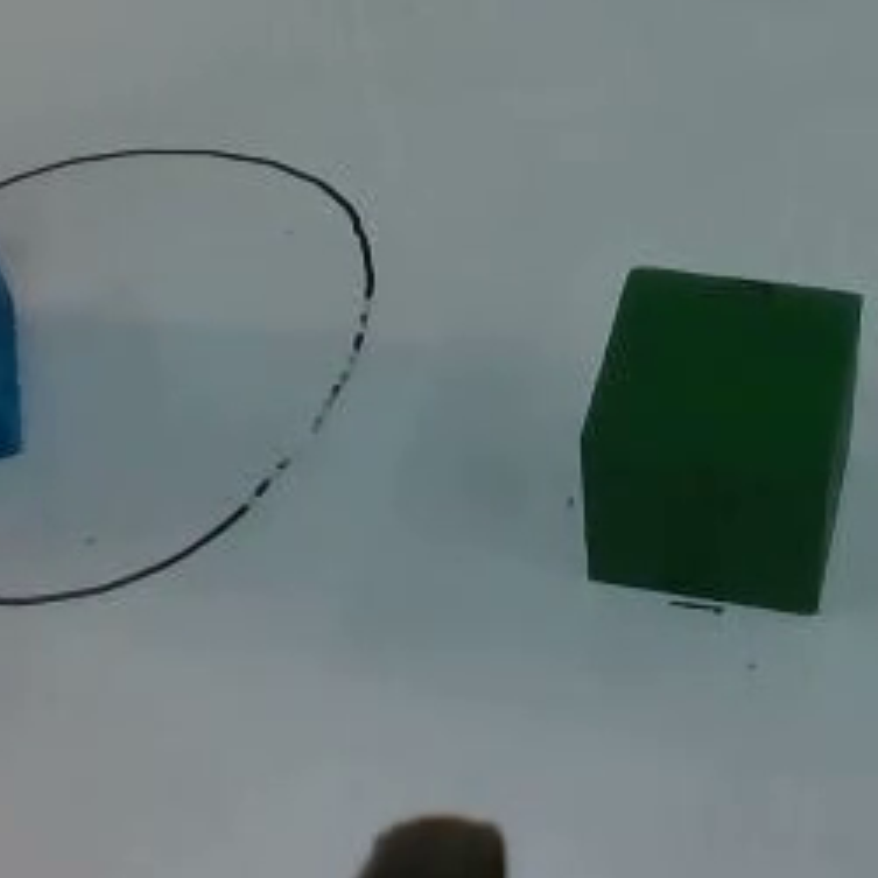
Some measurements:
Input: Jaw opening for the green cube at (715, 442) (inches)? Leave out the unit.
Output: 2.0
